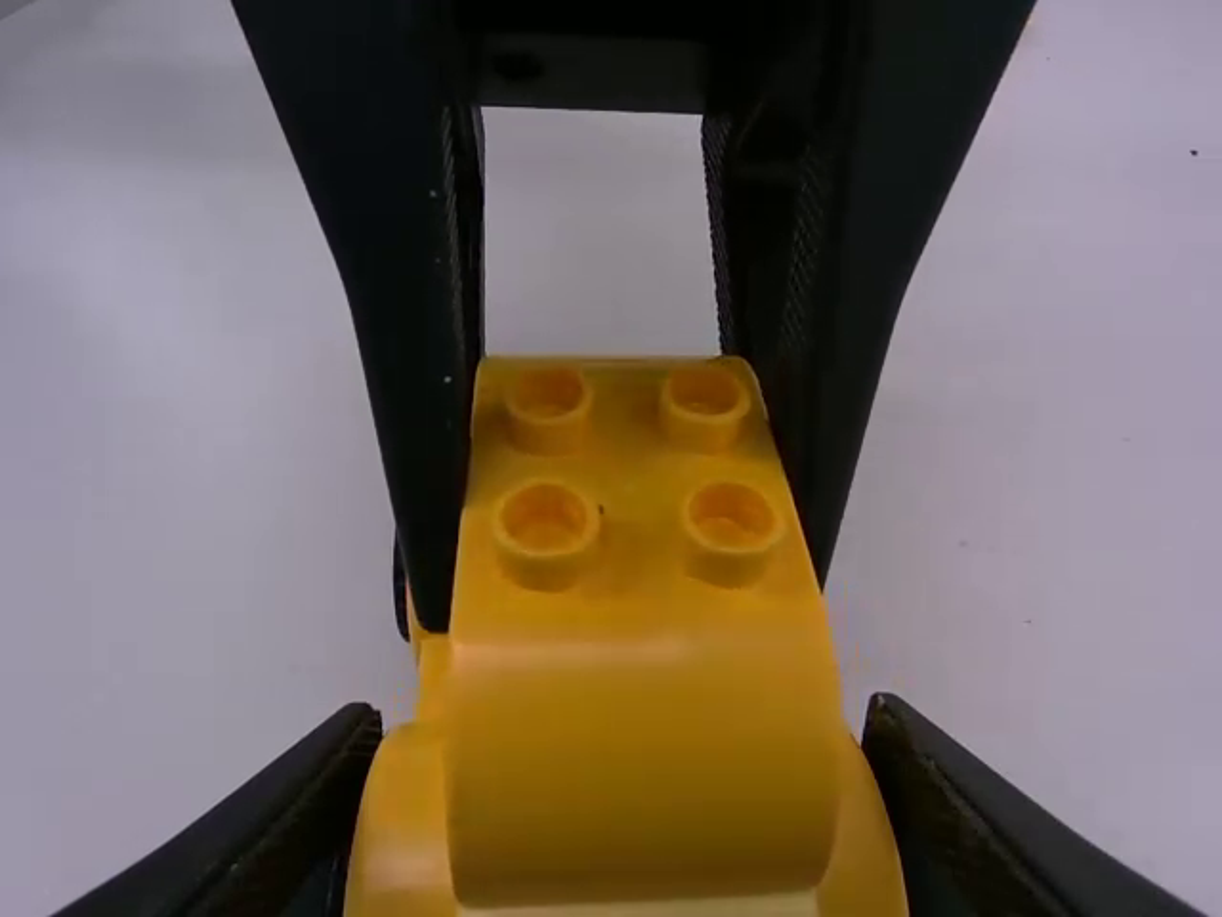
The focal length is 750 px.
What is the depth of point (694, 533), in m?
0.068
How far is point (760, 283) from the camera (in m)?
0.104
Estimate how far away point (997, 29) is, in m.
0.062
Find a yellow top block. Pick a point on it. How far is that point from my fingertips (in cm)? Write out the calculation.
Where the fingertips would meet: at (618, 742), depth ≈ 9.5 cm
Yellow top block: at (642, 696), depth ≈ 6.1 cm
Forward = object depth − fingertip depth = 6.1 − 9.5 = -3.4 cm
Right of the fingertips ≈ 0.2 cm
Down from the fingertips ≈ -1.6 cm
Distance = √(forward² + right² + down²) = √((-3.4)² + 0.2² + (-1.6)²) = 3.8 cm
